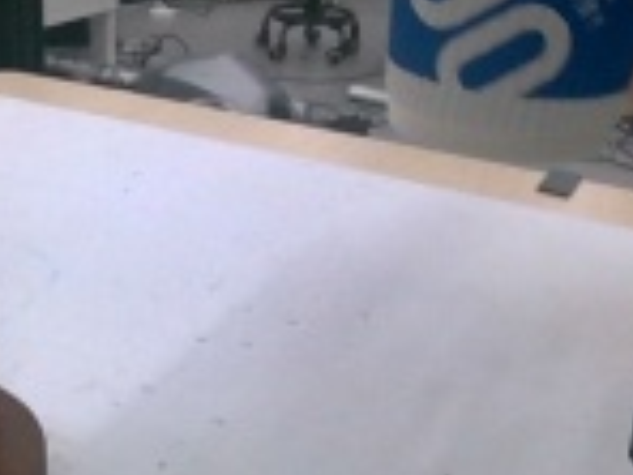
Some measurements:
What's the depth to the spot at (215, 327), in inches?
15 in
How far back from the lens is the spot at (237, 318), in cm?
40 cm
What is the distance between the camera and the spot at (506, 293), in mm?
446 mm
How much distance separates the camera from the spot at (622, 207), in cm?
58 cm
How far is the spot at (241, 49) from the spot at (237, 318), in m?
3.02 m
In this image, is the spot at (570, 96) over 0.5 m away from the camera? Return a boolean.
false
